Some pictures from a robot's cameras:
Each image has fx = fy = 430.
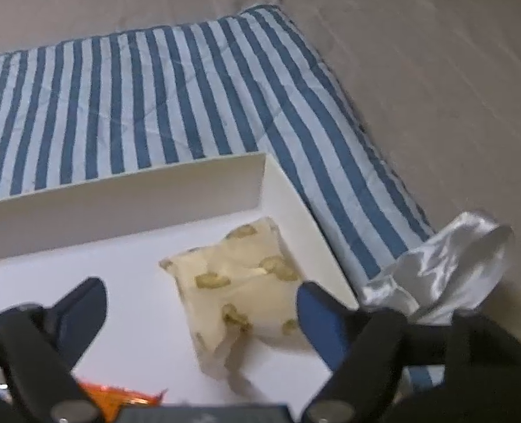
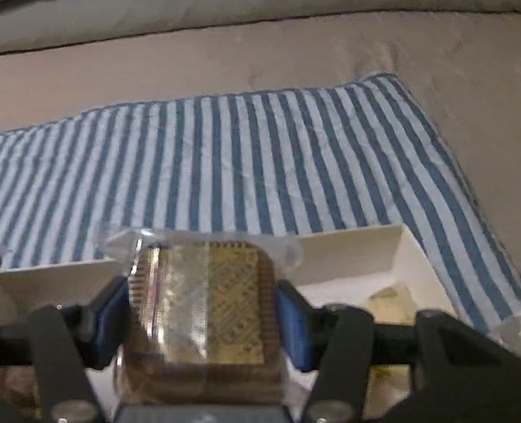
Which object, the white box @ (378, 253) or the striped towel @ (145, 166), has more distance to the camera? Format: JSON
{"value": "striped towel"}
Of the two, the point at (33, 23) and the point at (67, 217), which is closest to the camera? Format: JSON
{"value": "point at (67, 217)"}
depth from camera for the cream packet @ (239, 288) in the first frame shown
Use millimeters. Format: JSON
{"value_mm": 218}
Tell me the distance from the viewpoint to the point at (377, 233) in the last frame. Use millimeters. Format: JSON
{"value_mm": 316}
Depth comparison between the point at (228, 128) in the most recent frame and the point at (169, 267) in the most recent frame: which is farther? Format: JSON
{"value": "point at (228, 128) in the most recent frame"}
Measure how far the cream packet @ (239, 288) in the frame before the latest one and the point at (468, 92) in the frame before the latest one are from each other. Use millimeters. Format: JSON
{"value_mm": 374}
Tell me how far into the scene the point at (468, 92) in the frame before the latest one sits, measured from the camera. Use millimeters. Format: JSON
{"value_mm": 437}
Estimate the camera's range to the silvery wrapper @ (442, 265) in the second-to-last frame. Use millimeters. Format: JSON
{"value_mm": 221}
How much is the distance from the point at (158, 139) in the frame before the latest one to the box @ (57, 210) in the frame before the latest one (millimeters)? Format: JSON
{"value_mm": 111}
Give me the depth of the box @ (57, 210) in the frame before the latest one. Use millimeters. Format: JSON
{"value_mm": 250}
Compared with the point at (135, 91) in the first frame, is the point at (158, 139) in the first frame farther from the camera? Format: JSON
{"value": false}
